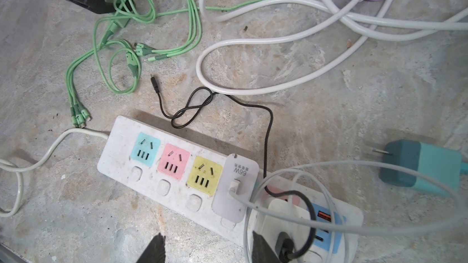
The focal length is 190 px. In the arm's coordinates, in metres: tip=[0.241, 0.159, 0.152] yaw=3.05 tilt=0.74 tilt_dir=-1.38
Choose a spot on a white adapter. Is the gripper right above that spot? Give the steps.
White adapter: at (276, 230)
Spot straight below the gripper: (224, 223)
Error right in the picture ~ 0.039 m
Error up in the picture ~ -0.002 m
Picture right, in the arm's axes = (cos(yaw), sin(yaw)) = (cos(3.05), sin(3.05)) = (-0.996, 0.091)
Picture up, in the arm's axes = (-sin(yaw), cos(yaw)) = (-0.091, -0.996)
Move = error right * picture right + error up * picture up = 0.039 * (-0.996, 0.091) + (-0.002) * (-0.091, -0.996) = (-0.039, 0.006) m
Target = tip + move = (0.241, 0.159) + (-0.039, 0.006) = (0.202, 0.165) m
Length of the move = sqrt((-0.039)**2 + 0.006**2) = 0.039 m
Lined up (within 0.02 m)? 0.039 >= 0.02, so no
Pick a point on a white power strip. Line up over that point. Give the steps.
White power strip: at (152, 161)
Spot straight below the gripper: (224, 223)
Error right in the picture ~ -0.097 m
Error up in the picture ~ 0.056 m
Picture right, in the arm's axes = (cos(yaw), sin(yaw)) = (cos(3.05), sin(3.05)) = (-0.996, 0.091)
Picture up, in the arm's axes = (-sin(yaw), cos(yaw)) = (-0.091, -0.996)
Move = error right * picture right + error up * picture up = -0.097 * (-0.996, 0.091) + 0.056 * (-0.091, -0.996) = (0.092, -0.065) m
Target = tip + move = (0.241, 0.159) + (0.092, -0.065) = (0.333, 0.094) m
Length of the move = sqrt(0.092**2 + (-0.065)**2) = 0.113 m
Already lined up (within 0.02 m)? 0.113 >= 0.02, so no
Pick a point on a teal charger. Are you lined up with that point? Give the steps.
Teal charger: at (425, 167)
Spot straight below the gripper: (224, 223)
Error right in the picture ~ 0.178 m
Error up in the picture ~ 0.042 m
Picture right, in the arm's axes = (cos(yaw), sin(yaw)) = (cos(3.05), sin(3.05)) = (-0.996, 0.091)
Picture up, in the arm's axes = (-sin(yaw), cos(yaw)) = (-0.091, -0.996)
Move = error right * picture right + error up * picture up = 0.178 * (-0.996, 0.091) + 0.042 * (-0.091, -0.996) = (-0.181, -0.026) m
Target = tip + move = (0.241, 0.159) + (-0.181, -0.026) = (0.060, 0.133) m
Length of the move = sqrt((-0.181)**2 + (-0.026)**2) = 0.183 m
Lined up (within 0.02 m)? 0.183 >= 0.02, so no
